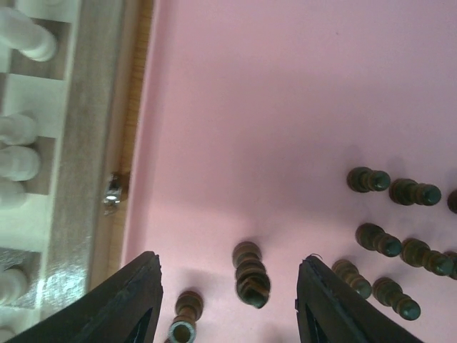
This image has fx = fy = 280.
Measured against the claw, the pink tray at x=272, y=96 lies right.
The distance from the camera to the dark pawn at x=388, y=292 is 15.9 cm.
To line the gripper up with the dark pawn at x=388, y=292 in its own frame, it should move 9.0 cm to the right and 6.0 cm down.
